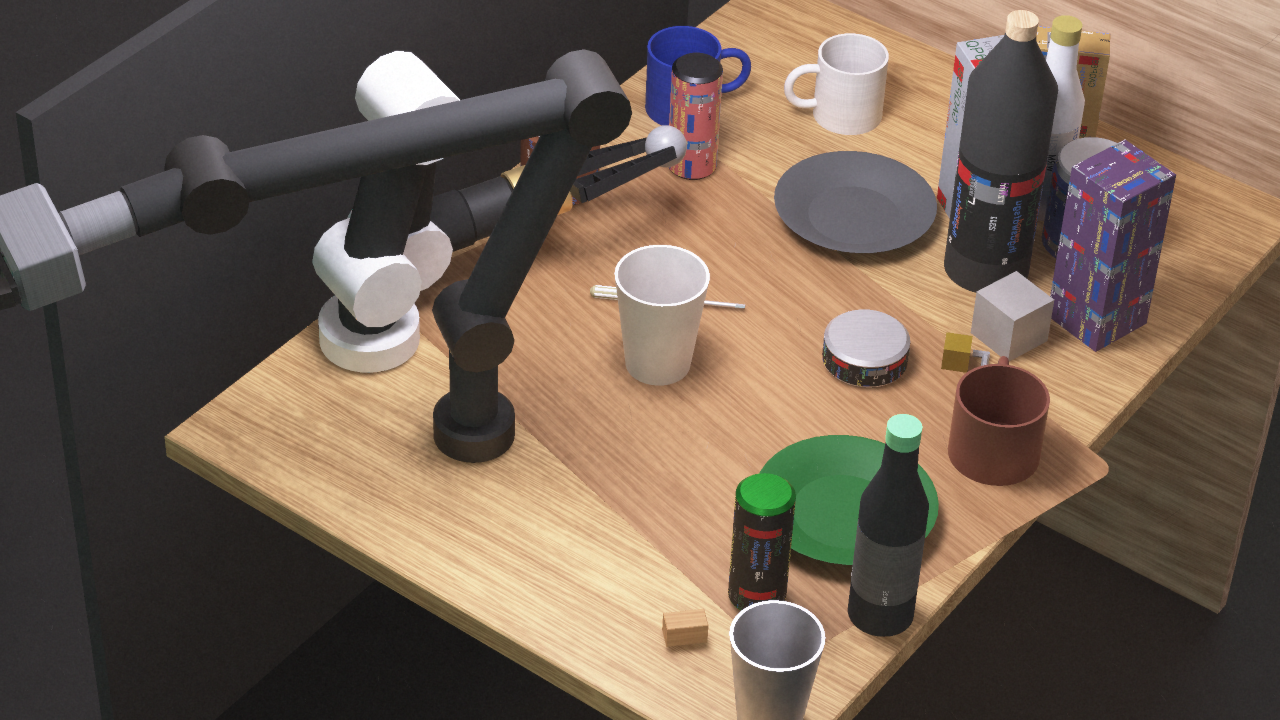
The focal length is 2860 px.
Q1. how far away is the box near column 1110, row 244 from the camera in this shot
Round it. Write numbers in words.
A1. two hundred seventy-seven centimetres

Q2. From the camera, how far is the can near column 866, row 348? Round it. Write numbers in words.
A2. two hundred eighty centimetres

Q3. Which is at less depth: the spot at column 753, row 684 or the ball near column 665, row 141?
A3. the spot at column 753, row 684

Q4. The spot at column 485, row 513 is how far from the camera? Round it. Write numbers in words.
A4. two hundred sixty-six centimetres

Q5. Which has more distance from the camera: the cube near column 1012, row 316 or the spot at column 1003, row 569?
A5. the spot at column 1003, row 569

Q6. Going by depth from the camera, is the spot at column 883, row 477 the nearer one relative to the spot at column 132, row 554?
A6. yes

